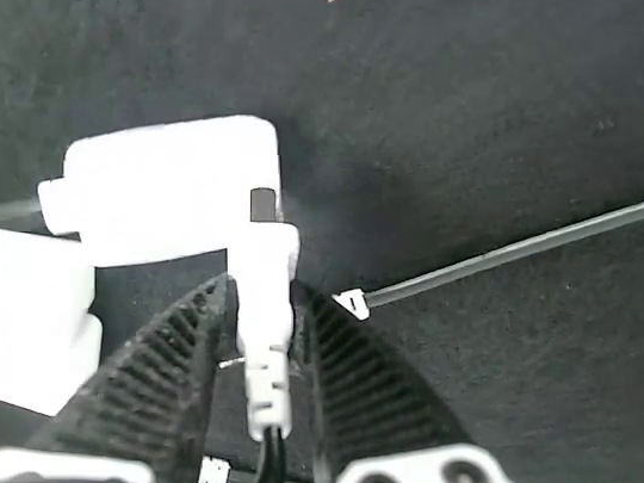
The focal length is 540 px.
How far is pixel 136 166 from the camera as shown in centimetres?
13.7

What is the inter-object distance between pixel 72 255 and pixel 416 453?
121 millimetres

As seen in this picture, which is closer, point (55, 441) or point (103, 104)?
point (55, 441)

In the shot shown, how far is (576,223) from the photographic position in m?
0.162

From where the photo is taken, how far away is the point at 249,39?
13.4cm

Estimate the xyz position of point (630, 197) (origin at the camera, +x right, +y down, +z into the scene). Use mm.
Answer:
(87, -13, 158)

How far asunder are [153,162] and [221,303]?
43mm

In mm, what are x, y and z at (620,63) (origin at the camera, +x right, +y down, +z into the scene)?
(75, -45, 140)

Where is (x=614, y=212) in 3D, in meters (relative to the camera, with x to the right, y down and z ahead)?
(0.084, -0.008, 0.161)

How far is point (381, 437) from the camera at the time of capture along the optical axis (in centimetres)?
8.7

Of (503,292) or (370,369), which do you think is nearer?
(370,369)

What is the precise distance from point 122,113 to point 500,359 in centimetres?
14.2

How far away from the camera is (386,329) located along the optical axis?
0.591ft

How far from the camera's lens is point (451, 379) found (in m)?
0.191

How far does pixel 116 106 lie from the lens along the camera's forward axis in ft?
0.464

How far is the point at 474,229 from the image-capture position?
163 mm

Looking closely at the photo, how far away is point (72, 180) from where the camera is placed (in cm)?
13.9

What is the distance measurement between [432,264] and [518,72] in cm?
6.0

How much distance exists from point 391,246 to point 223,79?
0.069m

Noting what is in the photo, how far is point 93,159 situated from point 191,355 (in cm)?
6.5

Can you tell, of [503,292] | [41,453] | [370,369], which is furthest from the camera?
[503,292]

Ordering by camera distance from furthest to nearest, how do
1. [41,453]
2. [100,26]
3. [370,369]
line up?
[100,26] → [370,369] → [41,453]

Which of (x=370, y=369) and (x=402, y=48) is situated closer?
(x=370, y=369)
